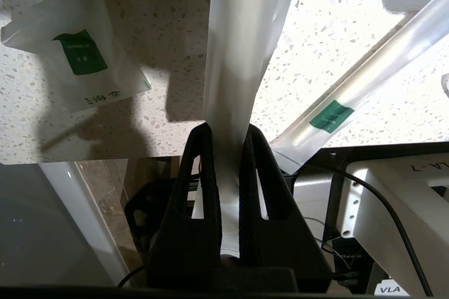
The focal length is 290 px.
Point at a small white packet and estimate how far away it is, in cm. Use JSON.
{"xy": [60, 30], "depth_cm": 16.3}
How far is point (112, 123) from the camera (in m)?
0.246
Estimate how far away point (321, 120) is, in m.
0.238
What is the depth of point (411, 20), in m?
0.188
